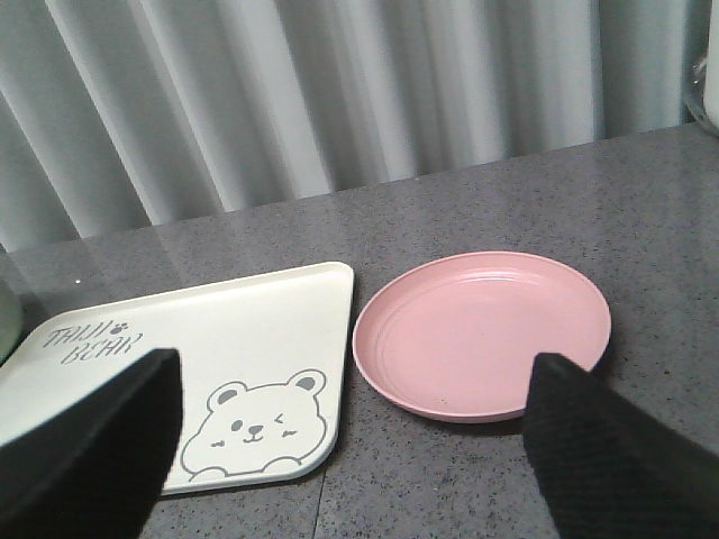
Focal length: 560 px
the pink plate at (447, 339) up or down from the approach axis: Down
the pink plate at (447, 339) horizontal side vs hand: Right
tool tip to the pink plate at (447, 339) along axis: 11.7 inches
